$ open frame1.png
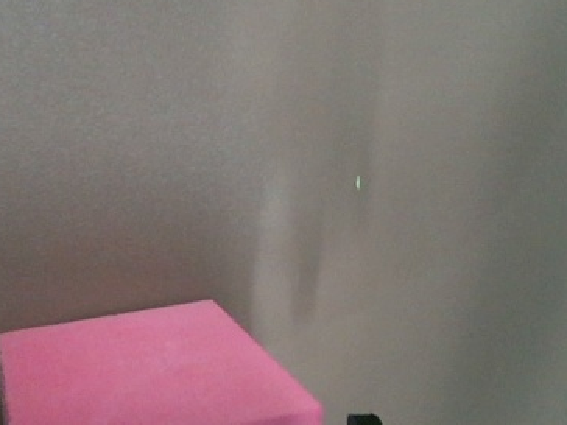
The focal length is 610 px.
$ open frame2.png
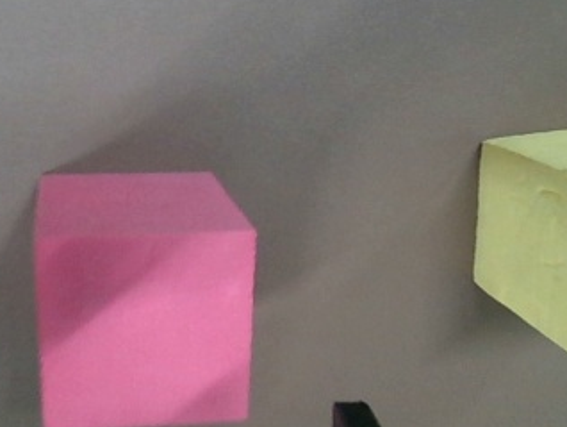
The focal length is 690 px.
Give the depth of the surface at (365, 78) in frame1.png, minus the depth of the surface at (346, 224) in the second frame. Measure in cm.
-6.6 cm
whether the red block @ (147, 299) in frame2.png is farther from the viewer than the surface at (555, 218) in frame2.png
no
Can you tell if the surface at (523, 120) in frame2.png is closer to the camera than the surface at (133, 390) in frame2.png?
no
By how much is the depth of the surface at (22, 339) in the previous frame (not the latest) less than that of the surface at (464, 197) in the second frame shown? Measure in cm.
13.1 cm
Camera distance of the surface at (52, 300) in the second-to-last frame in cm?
15.0 cm
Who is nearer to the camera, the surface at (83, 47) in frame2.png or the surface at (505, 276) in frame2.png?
the surface at (83, 47) in frame2.png
